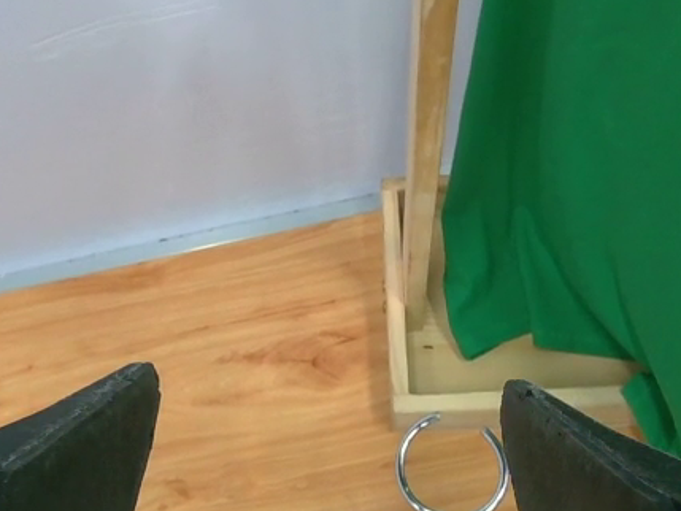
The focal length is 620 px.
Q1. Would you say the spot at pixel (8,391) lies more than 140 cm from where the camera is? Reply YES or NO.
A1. NO

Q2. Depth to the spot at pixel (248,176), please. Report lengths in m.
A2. Roughly 0.620 m

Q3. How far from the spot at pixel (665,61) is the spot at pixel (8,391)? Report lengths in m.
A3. Roughly 0.576 m

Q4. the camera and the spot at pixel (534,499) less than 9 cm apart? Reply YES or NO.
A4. NO

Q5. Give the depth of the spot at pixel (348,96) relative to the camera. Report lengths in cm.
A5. Roughly 56.7 cm

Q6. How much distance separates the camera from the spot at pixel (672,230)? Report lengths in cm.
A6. Roughly 35.5 cm

